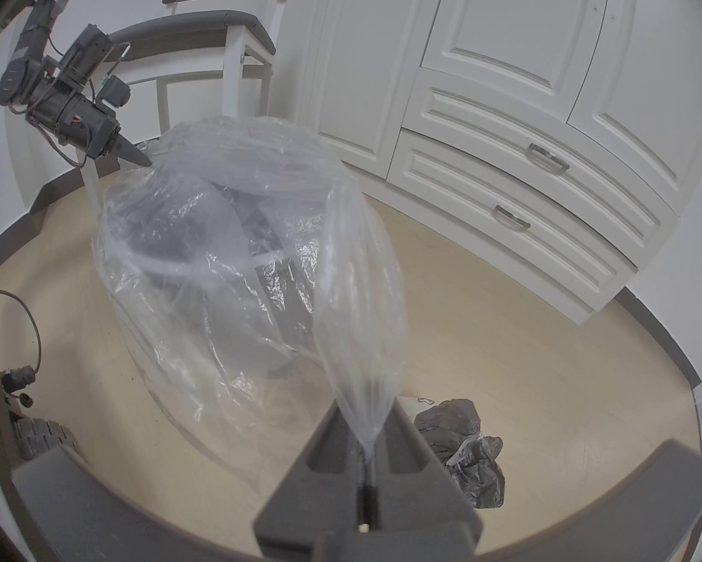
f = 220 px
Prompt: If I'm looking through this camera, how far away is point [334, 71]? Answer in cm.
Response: 56.2cm.

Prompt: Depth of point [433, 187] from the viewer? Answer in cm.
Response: 59.9cm.

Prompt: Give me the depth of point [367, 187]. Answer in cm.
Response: 75.4cm.

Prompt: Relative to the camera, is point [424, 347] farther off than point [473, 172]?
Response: No.

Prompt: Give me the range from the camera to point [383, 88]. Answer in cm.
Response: 51.6cm.

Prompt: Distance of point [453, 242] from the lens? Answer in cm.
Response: 65.7cm.

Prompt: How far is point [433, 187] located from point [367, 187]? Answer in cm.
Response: 24.9cm.

